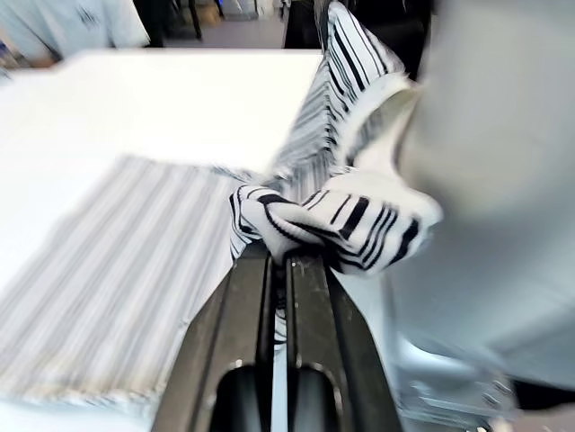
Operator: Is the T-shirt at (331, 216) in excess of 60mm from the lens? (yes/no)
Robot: yes
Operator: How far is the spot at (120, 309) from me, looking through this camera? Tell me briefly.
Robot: The distance from the camera to the spot at (120, 309) is 25.6cm.
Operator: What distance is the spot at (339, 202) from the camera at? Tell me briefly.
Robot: From where the picture was taken, the spot at (339, 202) is about 8.4cm away.
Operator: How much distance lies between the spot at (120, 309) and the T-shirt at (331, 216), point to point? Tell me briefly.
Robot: A straight line from the spot at (120, 309) to the T-shirt at (331, 216) would be 25.7cm long.
